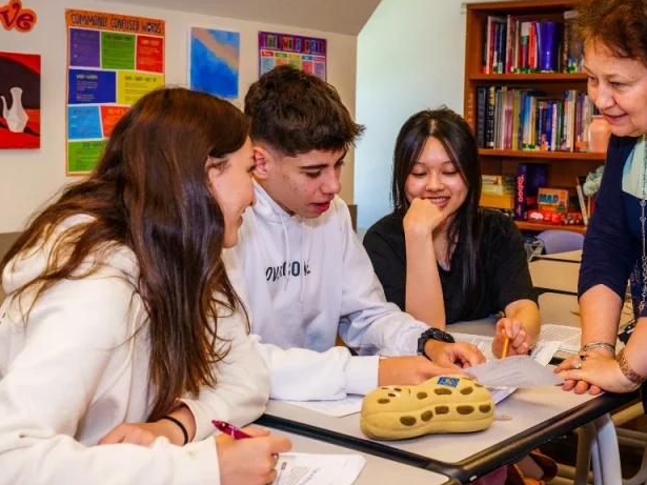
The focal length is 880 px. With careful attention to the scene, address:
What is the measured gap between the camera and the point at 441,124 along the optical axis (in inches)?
88.5

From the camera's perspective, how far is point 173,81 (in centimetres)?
311

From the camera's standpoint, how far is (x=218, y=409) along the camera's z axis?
4.39ft

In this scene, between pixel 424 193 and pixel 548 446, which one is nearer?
pixel 424 193

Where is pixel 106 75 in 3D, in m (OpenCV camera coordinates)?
(-0.70, -0.54, 2.89)

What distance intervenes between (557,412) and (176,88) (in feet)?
2.64

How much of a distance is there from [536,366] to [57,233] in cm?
78

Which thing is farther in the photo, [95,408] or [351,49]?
[351,49]

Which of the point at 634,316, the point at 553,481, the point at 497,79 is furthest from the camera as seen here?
the point at 497,79

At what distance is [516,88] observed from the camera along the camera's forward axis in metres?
4.52

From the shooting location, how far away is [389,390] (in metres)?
1.37

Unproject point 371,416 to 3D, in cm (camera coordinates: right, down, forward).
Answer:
(7, 26, 131)

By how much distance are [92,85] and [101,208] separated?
1727 mm

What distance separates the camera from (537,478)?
7.73 feet

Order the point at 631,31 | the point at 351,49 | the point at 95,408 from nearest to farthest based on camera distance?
the point at 95,408
the point at 631,31
the point at 351,49

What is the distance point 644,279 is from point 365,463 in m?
0.85

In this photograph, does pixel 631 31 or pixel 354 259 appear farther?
pixel 354 259

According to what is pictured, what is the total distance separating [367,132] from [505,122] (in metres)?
0.83

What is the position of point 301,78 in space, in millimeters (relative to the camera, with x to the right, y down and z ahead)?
(-47, -355, 1914)

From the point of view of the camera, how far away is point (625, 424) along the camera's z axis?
3622 mm

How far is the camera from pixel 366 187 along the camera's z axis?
501 centimetres

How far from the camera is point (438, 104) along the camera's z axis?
15.6 ft

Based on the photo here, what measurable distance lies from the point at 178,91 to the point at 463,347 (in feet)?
2.49
